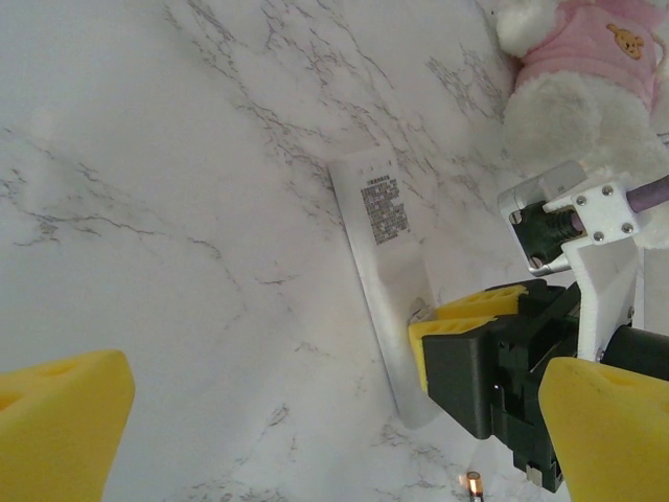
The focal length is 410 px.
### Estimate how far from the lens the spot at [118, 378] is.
Its depth is about 3.6 inches.

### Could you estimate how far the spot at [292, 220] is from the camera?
The spot at [292, 220] sits about 9.0 inches away.

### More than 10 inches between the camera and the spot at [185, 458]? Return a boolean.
false

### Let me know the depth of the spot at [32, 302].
Close to 6.1 inches.

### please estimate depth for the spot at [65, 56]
About 6.5 inches from the camera.

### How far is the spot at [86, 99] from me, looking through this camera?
Somewhere near 6.6 inches.

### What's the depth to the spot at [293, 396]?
8.8 inches.

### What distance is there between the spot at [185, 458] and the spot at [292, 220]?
Close to 5.1 inches.

